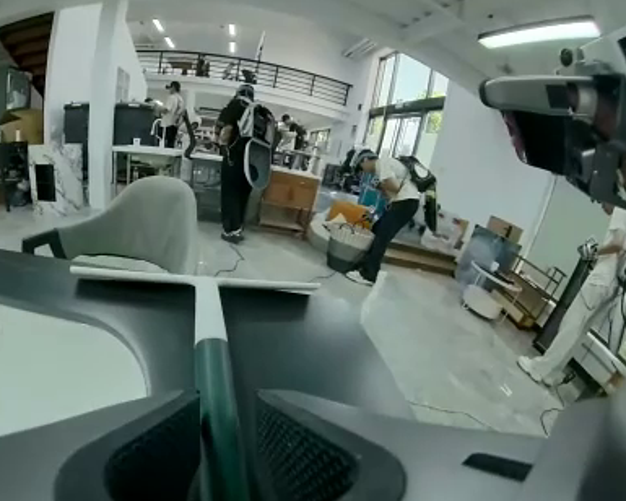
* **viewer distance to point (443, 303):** 275cm.
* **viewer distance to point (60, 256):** 49cm.
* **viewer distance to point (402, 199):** 244cm.
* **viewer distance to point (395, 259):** 341cm.
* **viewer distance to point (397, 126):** 656cm.
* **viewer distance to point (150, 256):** 68cm.
